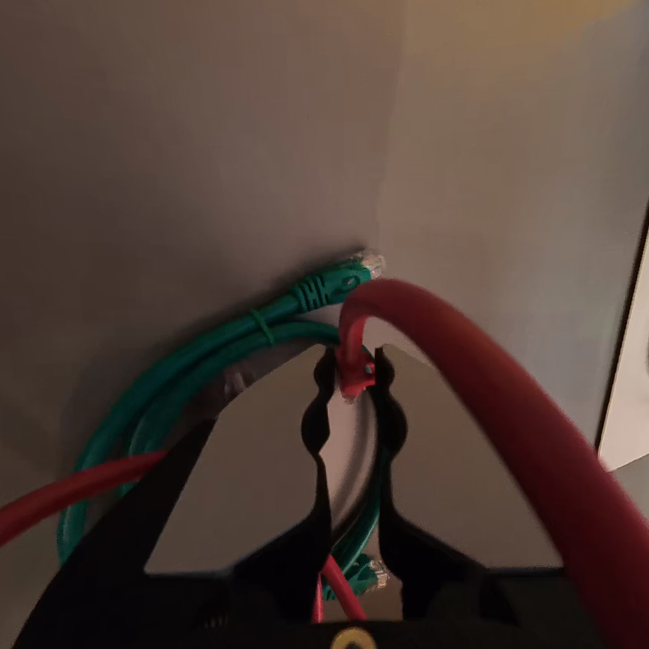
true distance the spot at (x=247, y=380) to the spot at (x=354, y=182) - 8.1 cm.
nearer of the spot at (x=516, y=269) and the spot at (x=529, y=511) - The spot at (x=529, y=511).
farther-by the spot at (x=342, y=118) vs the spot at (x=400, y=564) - 8.1 cm.
